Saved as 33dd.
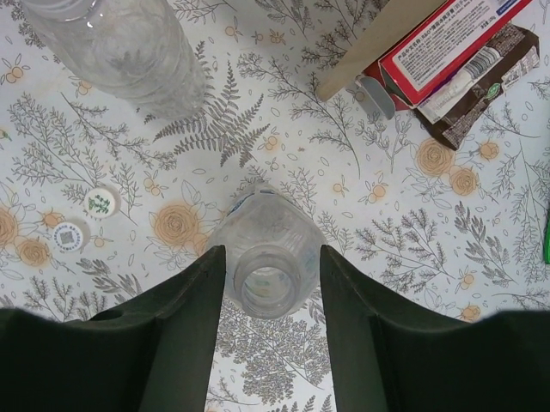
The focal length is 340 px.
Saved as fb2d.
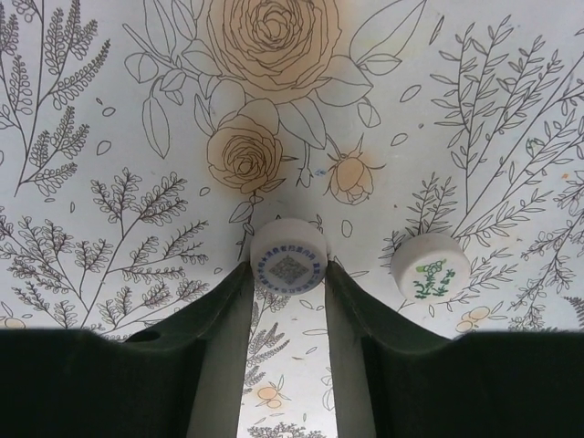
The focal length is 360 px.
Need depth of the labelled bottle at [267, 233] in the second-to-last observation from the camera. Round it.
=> The camera is 19 cm from the labelled bottle at [267, 233] in the second-to-last observation.
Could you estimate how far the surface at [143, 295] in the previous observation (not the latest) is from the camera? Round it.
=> Close to 9 cm.
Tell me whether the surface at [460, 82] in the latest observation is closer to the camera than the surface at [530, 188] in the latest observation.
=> yes
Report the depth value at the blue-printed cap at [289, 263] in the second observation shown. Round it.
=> Looks like 14 cm.
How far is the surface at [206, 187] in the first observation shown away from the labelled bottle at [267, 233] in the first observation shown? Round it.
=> ~16 cm
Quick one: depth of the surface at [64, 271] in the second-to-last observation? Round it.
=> It's 33 cm away.
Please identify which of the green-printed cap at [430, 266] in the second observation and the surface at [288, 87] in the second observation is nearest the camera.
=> the surface at [288, 87] in the second observation
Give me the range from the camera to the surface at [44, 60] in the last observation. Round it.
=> Roughly 11 cm from the viewpoint.
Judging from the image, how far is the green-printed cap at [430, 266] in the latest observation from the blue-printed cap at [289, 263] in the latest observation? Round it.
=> Straight line: 6 cm.
